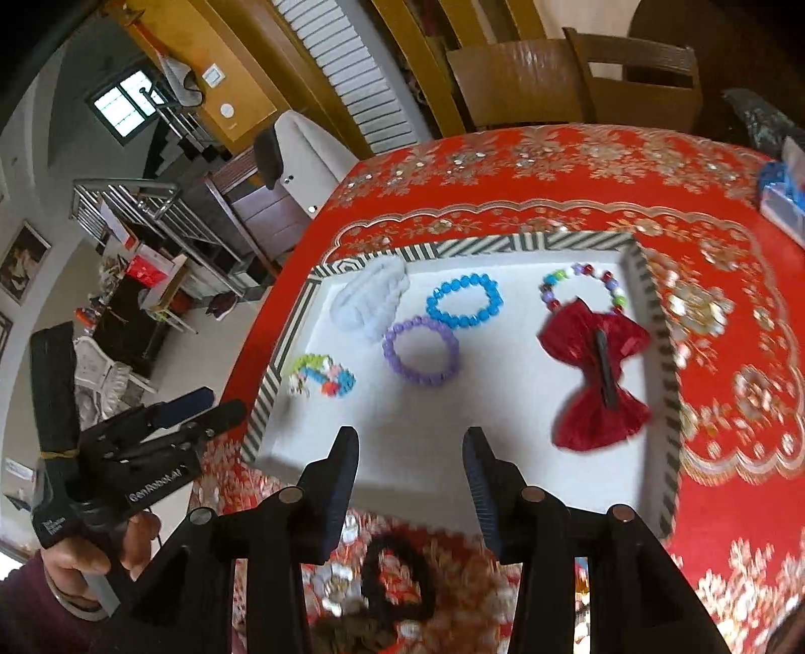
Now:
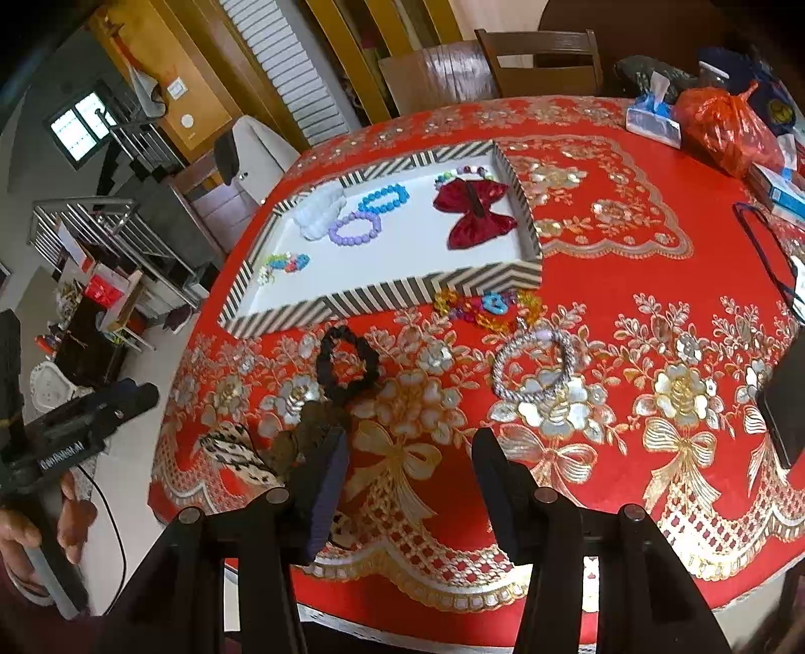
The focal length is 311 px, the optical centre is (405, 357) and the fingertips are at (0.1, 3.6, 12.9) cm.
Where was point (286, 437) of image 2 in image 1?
[327, 637]
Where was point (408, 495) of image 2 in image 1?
out of view
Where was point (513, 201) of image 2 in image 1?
[650, 362]
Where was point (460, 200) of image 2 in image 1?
[580, 349]
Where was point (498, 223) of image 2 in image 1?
[629, 415]
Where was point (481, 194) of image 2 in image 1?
[612, 349]
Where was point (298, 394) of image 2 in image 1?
[338, 583]
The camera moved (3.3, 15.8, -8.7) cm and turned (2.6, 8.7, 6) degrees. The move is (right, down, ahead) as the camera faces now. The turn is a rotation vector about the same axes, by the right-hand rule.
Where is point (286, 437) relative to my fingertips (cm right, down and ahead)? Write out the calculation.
Match in image 1: (327, 637)
Lens distortion: too large to triangulate
Depth by eye ≈ 22.2 cm
Right of the camera ≈ -9.2 cm
Down from the camera ≈ 6.2 cm
Offset = (right, down, depth) − fingertips = (-9.2, 6.2, 22.2) − (0.1, 3.6, 12.9) = (-9.3, 2.6, 9.3) cm
Would the fingertips close on that exact spot? no
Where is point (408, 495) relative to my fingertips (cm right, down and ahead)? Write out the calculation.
Match in image 1: out of view, so can't triangulate
Depth by eye ≈ 19.2 cm
Right of the camera ≈ 0.2 cm
Down from the camera ≈ 9.1 cm
Offset = (right, down, depth) − fingertips = (0.2, 9.1, 19.2) − (0.1, 3.6, 12.9) = (0.1, 5.5, 6.3) cm
Would the fingertips close on that exact spot? no
